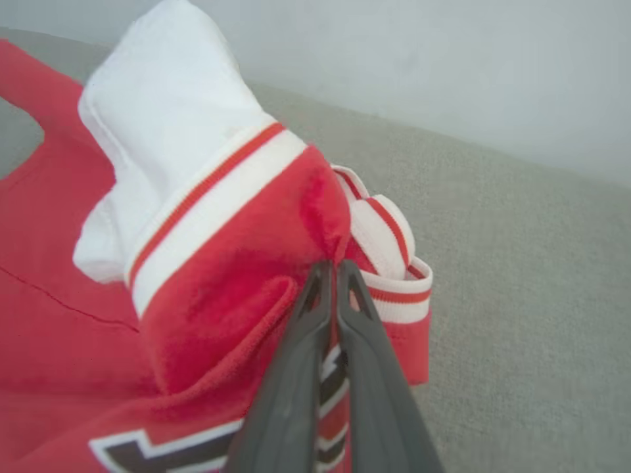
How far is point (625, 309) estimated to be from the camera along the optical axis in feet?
0.641

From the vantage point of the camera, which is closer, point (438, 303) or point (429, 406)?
point (429, 406)

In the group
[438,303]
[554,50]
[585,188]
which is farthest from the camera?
[554,50]

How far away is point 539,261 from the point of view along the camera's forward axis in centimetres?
21.3

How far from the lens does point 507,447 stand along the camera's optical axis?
147mm

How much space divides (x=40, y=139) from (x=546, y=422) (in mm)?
377

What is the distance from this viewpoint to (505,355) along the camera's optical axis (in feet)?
0.564

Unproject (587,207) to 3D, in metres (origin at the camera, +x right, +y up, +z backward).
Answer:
(0.237, 0.025, -0.258)

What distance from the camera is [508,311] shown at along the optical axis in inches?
7.40

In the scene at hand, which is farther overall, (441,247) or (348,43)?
(348,43)

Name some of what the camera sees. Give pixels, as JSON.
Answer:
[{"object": "garment", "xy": [23, 315]}]

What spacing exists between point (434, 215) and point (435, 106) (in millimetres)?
279

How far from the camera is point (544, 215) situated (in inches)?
9.59

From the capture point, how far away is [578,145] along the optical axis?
1.323 ft

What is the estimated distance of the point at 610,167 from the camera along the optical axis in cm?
40.8

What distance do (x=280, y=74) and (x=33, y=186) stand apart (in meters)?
0.370

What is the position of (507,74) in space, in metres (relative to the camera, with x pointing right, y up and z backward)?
(0.236, 0.201, -0.375)

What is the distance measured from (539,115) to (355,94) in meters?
0.252
